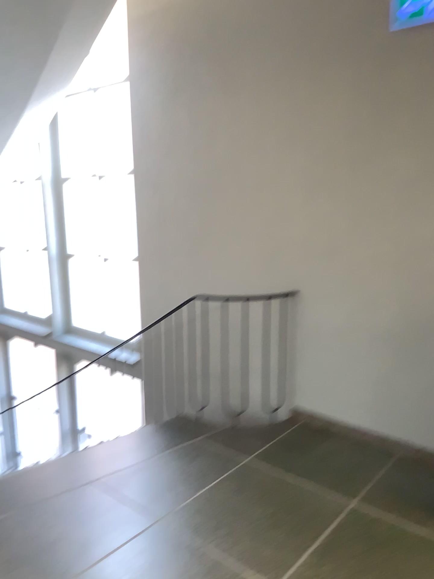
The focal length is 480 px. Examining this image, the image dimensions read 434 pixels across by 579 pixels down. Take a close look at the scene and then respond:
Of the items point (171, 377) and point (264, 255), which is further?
point (171, 377)

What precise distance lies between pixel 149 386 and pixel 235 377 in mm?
1008

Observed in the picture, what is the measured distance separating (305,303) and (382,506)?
1364 millimetres

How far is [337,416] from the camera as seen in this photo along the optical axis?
10.7 feet

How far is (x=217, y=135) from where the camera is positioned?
3.62m

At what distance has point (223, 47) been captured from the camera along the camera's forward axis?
136 inches

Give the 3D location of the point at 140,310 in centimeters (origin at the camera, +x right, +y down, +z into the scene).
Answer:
(-73, 21, 455)

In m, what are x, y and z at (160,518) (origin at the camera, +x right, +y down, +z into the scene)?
(-0.28, 1.12, 2.36)

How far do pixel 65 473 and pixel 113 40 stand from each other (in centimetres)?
355

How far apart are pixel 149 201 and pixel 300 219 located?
1.55 m

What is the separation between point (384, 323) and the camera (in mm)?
2959

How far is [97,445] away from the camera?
10.0ft

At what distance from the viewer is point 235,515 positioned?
236cm

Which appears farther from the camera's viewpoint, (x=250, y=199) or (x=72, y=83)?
(x=72, y=83)

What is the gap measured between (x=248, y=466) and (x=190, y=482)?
364 mm

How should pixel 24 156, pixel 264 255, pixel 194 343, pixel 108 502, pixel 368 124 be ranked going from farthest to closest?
1. pixel 24 156
2. pixel 194 343
3. pixel 264 255
4. pixel 368 124
5. pixel 108 502

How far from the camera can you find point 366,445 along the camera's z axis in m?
2.99

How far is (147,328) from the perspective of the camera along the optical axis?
4445mm

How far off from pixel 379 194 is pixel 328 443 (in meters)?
1.57

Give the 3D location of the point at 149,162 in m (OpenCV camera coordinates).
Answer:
(-0.59, -1.08, 4.16)

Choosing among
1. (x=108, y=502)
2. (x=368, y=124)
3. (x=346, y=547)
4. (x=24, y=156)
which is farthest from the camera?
(x=24, y=156)

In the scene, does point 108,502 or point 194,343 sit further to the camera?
point 194,343

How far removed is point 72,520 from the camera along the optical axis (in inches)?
92.2
